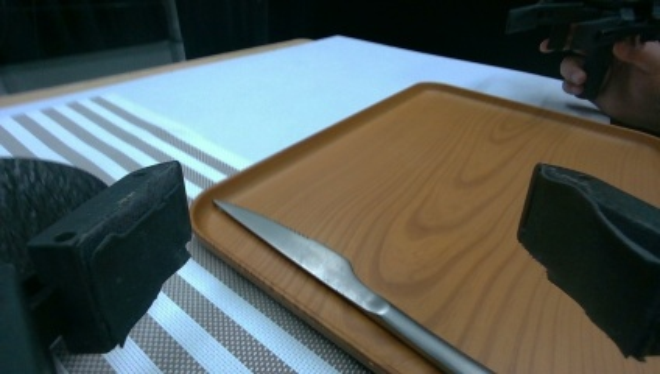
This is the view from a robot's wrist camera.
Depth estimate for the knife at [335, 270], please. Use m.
0.182 meters.
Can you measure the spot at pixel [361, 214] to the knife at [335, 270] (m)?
0.055 meters.
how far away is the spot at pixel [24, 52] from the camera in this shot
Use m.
1.386 meters.
